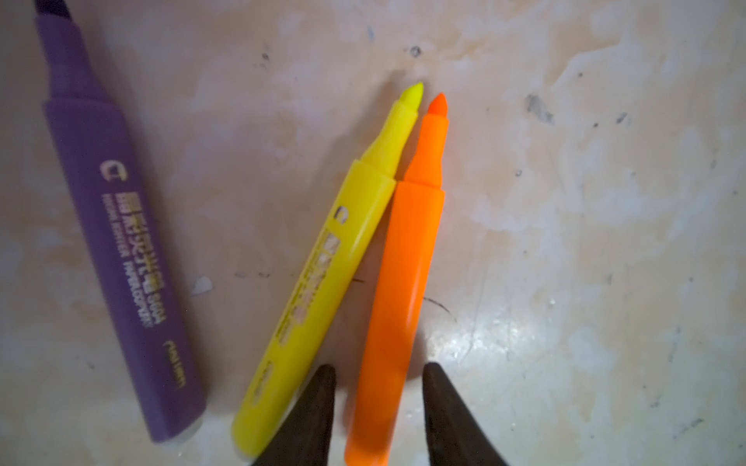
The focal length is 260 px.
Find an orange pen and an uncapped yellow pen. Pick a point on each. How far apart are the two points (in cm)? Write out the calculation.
Orange pen: at (408, 261), depth ≈ 7.7 cm
Uncapped yellow pen: at (323, 282), depth ≈ 7.9 cm
Difference in the image plane ≈ 2.6 cm
Depth difference = 7.9 − 7.7 = 0.2 cm
Distance = √(difference in the image plane² + depth difference²) = √(2.6² + 0.2²) = 2.6 cm
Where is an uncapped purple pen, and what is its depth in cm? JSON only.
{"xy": [121, 242], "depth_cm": 7.2}
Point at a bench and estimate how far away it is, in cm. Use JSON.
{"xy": [584, 242], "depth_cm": 9.8}
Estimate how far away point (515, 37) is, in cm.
8.4
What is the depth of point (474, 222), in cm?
9.3
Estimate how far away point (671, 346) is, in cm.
11.0
